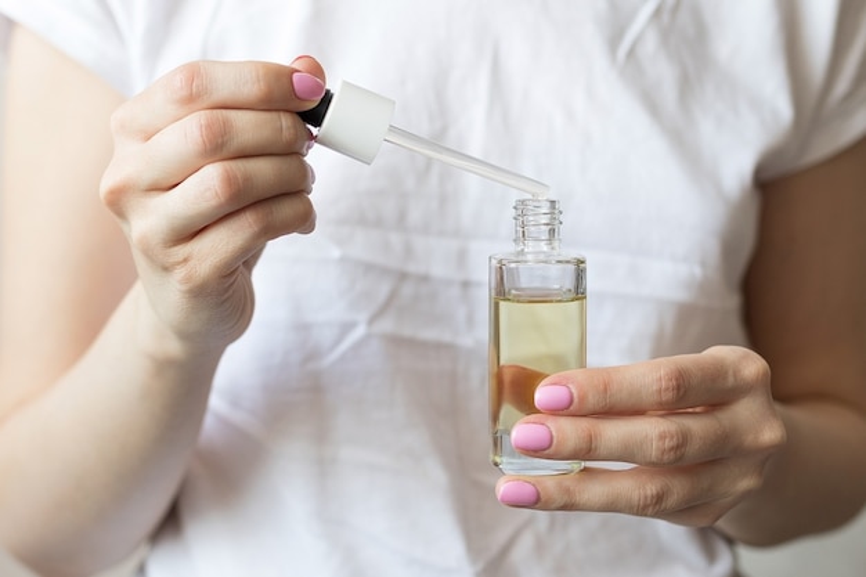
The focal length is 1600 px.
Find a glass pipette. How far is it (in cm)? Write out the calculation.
Location: (372, 126)
Endpoints: (303, 112), (547, 193)
Size in pixels = √((547 − 303)² + (193 − 112)²) = 257 px
Real size ≈ 8.0 cm
Depth = focal length × real size ÷ size in pixels = 1600 × 8.0 ÷ 257 = 49.8 cm
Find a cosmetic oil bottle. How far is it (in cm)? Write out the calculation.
Location: (531, 328)
Endpoints: (518, 472), (545, 198)
Size in pixels = √((545 − 518)² + (472 − 198)²) = 275 px
Real size ≈ 9.3 cm
Depth = focal length × real size ÷ size in pixels = 1600 × 9.3 ÷ 275 = 54.1 cm
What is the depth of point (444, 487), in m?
0.634
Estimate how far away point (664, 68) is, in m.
0.660
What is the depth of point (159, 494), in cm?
61.7
